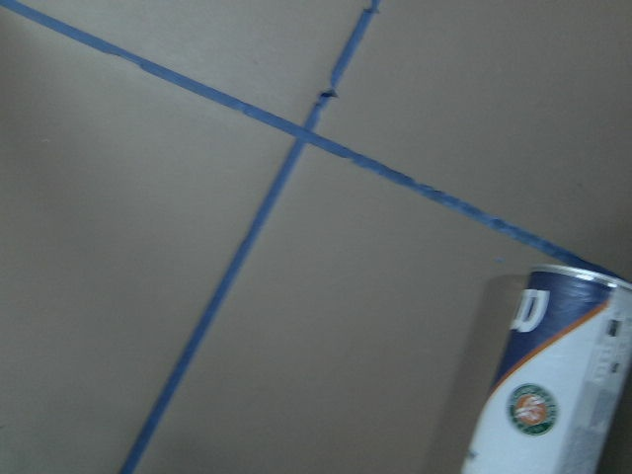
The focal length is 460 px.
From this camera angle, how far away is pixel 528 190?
0.37m

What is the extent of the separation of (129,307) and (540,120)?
0.37m

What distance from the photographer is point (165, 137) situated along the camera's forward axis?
39.6 centimetres

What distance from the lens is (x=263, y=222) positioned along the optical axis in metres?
0.38

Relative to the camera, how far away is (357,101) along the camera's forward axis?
391 mm

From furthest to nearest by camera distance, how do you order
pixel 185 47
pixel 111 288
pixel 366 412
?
1. pixel 185 47
2. pixel 111 288
3. pixel 366 412

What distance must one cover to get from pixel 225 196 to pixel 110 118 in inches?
4.96

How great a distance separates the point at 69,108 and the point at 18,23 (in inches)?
4.01

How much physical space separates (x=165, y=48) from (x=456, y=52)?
0.26m

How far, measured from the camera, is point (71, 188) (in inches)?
15.51

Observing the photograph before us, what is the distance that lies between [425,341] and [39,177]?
35.4 centimetres

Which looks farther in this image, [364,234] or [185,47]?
[185,47]

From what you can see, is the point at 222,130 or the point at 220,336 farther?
the point at 222,130

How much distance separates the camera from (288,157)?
15.25 inches

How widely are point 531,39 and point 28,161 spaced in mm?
447

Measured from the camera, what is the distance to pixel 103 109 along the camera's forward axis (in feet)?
1.32

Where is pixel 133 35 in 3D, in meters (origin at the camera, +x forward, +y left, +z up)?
(0.411, 0.164, 0.184)

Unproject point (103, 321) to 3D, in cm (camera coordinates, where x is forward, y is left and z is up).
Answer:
(37.7, 17.5, -6.7)

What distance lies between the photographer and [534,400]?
290 mm

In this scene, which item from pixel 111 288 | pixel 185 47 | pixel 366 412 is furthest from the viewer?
pixel 185 47

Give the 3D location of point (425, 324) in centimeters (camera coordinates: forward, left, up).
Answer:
(36.1, -8.5, -6.7)

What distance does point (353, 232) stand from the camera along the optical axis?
14.76 inches

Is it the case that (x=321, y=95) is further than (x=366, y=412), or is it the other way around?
(x=321, y=95)
